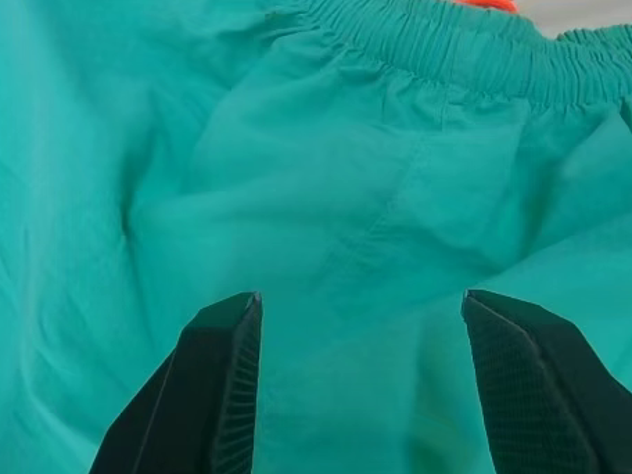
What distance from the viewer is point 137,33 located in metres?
0.188

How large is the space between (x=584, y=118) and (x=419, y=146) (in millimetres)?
53

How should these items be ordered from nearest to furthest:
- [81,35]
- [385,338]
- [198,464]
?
[198,464] → [385,338] → [81,35]

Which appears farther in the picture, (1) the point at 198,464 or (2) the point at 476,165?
(2) the point at 476,165

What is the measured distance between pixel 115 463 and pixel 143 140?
0.126m

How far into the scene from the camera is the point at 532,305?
0.087m

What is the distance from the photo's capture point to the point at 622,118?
0.167m

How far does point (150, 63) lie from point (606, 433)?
172 millimetres

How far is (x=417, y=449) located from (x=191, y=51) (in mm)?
144

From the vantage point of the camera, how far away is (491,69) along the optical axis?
17.5 centimetres

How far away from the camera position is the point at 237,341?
78 mm

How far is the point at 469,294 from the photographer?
0.103 metres

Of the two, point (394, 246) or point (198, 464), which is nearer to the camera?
point (198, 464)

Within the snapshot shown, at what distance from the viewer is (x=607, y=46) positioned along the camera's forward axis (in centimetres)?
17.1

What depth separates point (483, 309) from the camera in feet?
0.302

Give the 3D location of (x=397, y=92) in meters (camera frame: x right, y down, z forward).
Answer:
(0.026, -0.047, 0.178)

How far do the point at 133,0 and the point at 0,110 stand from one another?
0.058 m

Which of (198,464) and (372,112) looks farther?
(372,112)

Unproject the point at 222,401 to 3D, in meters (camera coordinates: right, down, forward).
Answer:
(-0.012, 0.021, 0.068)

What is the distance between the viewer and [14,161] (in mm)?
168

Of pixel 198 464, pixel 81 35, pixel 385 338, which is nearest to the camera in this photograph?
pixel 198 464

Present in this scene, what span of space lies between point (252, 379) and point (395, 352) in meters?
0.057

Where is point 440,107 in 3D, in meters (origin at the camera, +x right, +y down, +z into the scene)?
(0.039, -0.041, 0.174)
